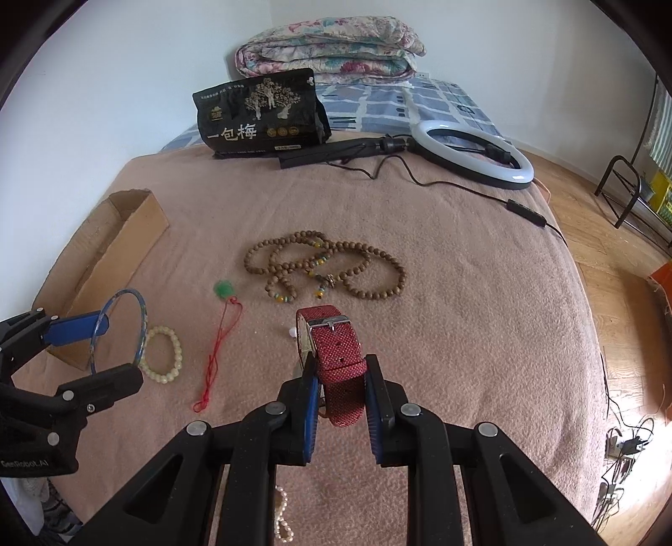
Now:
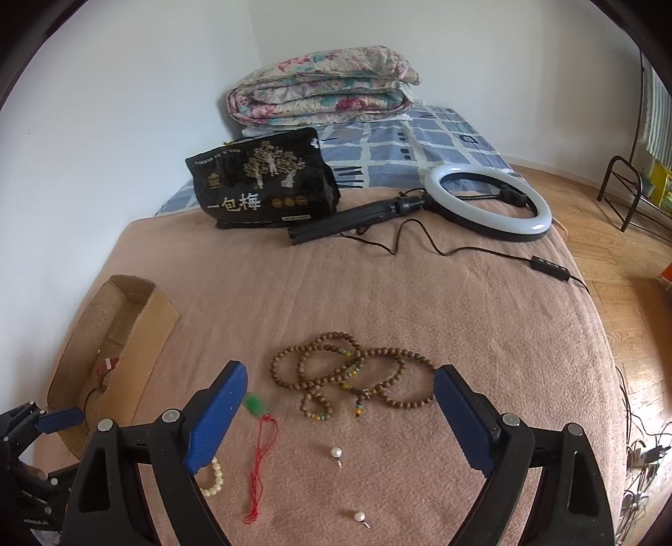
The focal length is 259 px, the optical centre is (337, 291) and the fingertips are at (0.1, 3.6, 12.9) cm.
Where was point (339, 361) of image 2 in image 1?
[309, 253]
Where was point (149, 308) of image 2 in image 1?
[142, 210]
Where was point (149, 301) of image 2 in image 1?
[142, 204]
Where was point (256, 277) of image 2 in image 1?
[243, 192]
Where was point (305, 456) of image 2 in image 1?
[264, 337]
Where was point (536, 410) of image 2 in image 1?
[504, 325]
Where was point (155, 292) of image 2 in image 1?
[149, 197]
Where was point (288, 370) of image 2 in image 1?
[261, 260]
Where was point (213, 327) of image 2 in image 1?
[198, 230]
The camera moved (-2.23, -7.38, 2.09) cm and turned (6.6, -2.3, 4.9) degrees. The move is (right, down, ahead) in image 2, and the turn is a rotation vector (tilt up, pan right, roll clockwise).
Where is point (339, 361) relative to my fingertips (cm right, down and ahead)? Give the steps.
In image 1: (309, 253)
Lens distortion: small
Without the rotation = (309, 253) rotated by (-6.6, 2.3, -4.9) degrees = (318, 285)
Shift in y = 285 - 361 = -76 px
Pixels from centre = 285 - 291 = -6 px
Depth = (focal length * move down - pixels from centre * move ahead) / shift = (259 * (-7.38) - (-6) * 2.09) / (-76) = (-1911.42 - (-12.54)) / (-76) = -1898.88 / (-76) = 25.0 cm
Right of the camera = (x - centre x) * depth / focal length = (339 - 337) * 25.0 / 259 = 0.2 cm
Down from the camera = (y - centre y) * depth / focal length = (361 - 291) * 25.0 / 259 = 6.8 cm
From the fingertips = (right, down, depth) - fingertips = (0.2, 6.8, 25.0) - (0.1, 3.6, 12.9) = (0.1, 3.2, 12.1) cm
Between the fingers? no
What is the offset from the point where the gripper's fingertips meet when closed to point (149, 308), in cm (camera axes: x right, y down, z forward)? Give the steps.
In image 1: (142, 210)
Lens distortion: too large to triangulate
Depth: about 25.2 cm
Right of the camera: about -22.7 cm
Down from the camera: about 2.0 cm
From the fingertips = (right, down, depth) - fingertips = (-22.7, 2.0, 25.2) - (0.1, 3.6, 12.9) = (-22.8, -1.6, 12.3) cm
Between the fingers? no
